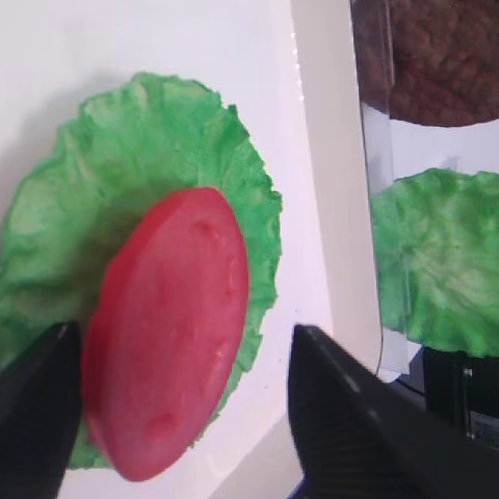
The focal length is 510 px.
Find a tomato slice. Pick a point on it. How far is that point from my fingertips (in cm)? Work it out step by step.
Where the fingertips would meet: pixel (187, 344), depth ≈ 12.1 cm
Tomato slice: pixel (166, 326), depth ≈ 13.8 cm
Forward = object depth - fingertip depth = 13.8 - 12.1 = 1.7 cm
Right of the fingertips ≈ -0.5 cm
Down from the fingertips ≈ -0.1 cm
Straight-line distance = √(forward² + right² + down²) = √(1.7² + (-0.5)² + (-0.1)²) = 1.8 cm
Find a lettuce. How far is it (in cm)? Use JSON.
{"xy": [444, 222], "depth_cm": 28.5}
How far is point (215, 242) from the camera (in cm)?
15.4
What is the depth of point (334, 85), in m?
0.236
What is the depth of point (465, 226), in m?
0.279
